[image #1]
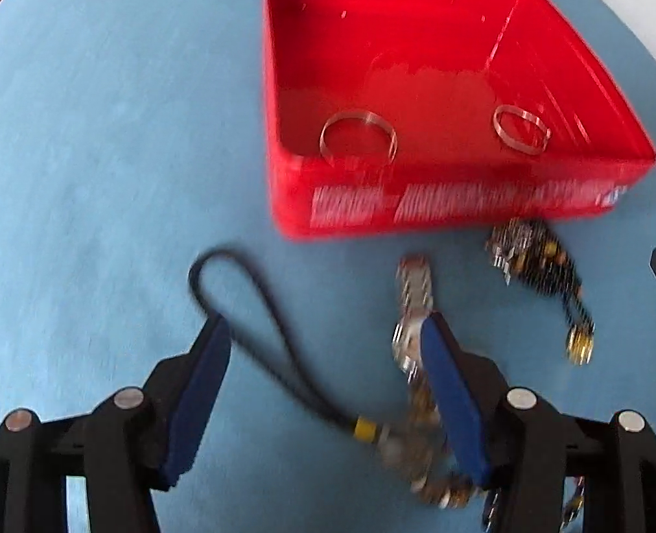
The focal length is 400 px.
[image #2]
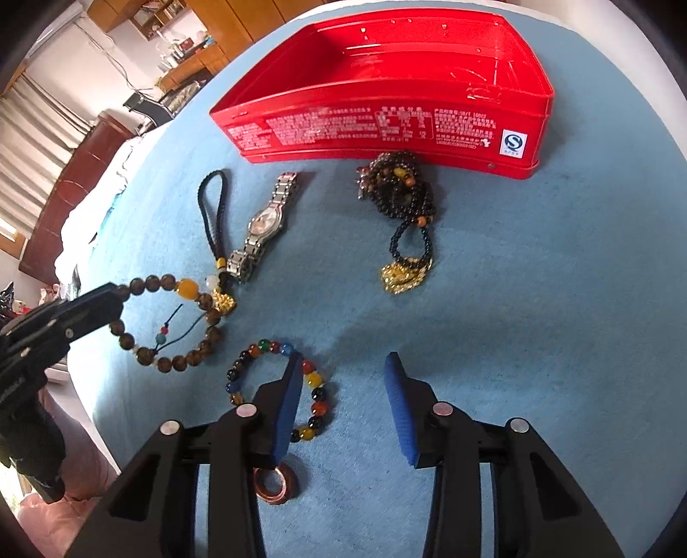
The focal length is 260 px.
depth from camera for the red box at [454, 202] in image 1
Looks like 7.8 in.
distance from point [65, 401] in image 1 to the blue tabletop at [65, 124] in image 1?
The distance is about 7.5 in.
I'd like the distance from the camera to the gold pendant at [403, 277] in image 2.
About 5.2 in.
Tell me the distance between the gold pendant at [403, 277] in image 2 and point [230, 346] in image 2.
Close to 4.5 in.
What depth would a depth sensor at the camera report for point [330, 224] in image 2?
Approximately 6.4 in.
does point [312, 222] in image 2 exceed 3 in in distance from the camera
Yep
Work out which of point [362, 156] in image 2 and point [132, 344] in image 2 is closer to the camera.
Point [132, 344] in image 2.
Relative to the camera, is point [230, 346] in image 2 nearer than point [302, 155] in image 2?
Yep
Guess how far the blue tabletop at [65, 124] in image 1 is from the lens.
Approximately 9.0 in.
